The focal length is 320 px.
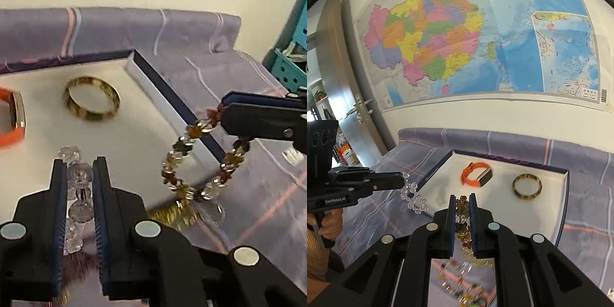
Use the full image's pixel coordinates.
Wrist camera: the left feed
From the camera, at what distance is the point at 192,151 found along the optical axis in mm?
360

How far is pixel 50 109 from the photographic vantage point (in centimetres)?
30.8

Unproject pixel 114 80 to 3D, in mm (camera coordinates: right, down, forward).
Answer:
(-47, -88, 378)

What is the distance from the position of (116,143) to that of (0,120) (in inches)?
4.55

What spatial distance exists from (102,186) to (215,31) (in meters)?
0.580

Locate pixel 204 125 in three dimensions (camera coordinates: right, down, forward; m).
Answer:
(0.031, -0.016, 0.188)

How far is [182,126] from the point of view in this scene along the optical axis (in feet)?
1.198

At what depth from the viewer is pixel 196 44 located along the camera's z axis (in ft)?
1.923

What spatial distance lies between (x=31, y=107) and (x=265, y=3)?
65.8cm

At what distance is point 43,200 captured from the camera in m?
0.098

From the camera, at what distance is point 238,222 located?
32.3 cm

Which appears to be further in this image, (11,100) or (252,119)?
(11,100)

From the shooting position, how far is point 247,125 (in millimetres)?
177

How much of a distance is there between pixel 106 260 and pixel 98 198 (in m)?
0.025

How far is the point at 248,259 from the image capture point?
79mm

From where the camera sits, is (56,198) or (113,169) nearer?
(56,198)

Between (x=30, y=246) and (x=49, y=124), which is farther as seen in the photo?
(x=49, y=124)

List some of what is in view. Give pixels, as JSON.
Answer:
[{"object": "gold bangle", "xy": [92, 98]}, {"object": "clear bead bracelet", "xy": [78, 175]}]
